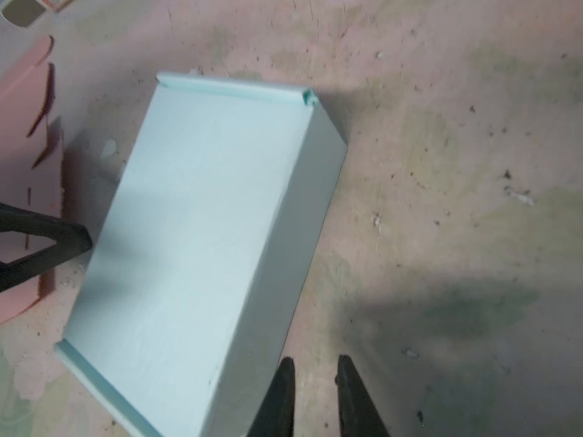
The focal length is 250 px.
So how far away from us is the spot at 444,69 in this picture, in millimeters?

122 millimeters

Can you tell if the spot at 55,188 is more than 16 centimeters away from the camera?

Yes

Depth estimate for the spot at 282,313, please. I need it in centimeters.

12.2 centimeters

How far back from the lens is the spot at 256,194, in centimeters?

10.7 centimeters

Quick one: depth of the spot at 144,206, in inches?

5.3 inches

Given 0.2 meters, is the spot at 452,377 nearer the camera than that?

Yes

